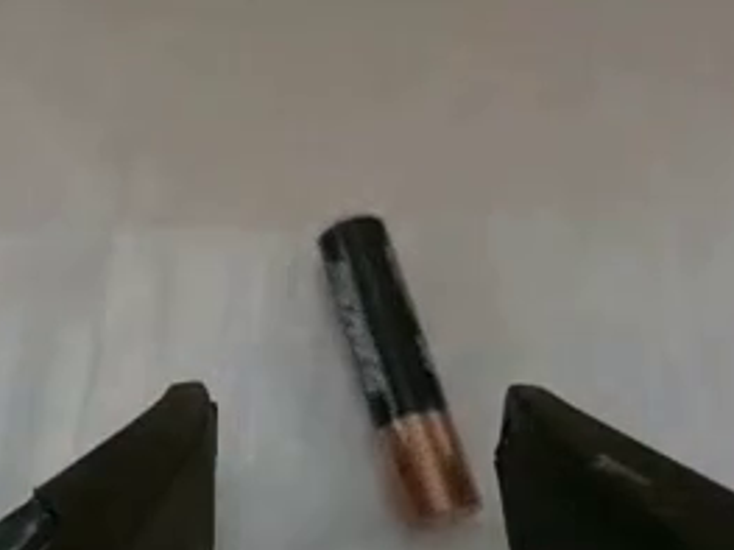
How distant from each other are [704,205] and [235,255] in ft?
0.235

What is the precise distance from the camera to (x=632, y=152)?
14.7cm

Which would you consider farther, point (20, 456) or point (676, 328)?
point (676, 328)

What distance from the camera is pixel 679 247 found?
141 millimetres

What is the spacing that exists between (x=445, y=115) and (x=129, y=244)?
0.054 meters

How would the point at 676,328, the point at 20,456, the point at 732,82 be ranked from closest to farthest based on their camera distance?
the point at 20,456
the point at 676,328
the point at 732,82

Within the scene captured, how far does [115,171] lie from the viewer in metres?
0.134

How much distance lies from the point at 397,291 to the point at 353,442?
2.1 cm

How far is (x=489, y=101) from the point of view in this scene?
0.486 ft

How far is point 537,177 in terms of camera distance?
14.3 centimetres

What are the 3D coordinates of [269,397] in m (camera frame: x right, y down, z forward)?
(-0.013, 0.017, 0.121)

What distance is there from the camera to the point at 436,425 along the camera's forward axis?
11.7cm

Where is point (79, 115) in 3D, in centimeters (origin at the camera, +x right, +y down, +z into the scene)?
(-4.5, -2.5, 13.7)

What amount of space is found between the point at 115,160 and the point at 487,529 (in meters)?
0.075

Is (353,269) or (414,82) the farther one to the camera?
(414,82)

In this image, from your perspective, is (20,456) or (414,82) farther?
(414,82)

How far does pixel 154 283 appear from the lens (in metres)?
0.126

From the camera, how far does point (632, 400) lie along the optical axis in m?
0.128

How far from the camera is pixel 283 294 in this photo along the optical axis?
5.04 inches

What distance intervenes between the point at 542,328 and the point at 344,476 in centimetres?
3.6

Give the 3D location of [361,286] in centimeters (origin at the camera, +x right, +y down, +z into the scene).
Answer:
(-0.1, 0.1, 12.4)

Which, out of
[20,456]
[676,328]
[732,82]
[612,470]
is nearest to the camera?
[612,470]
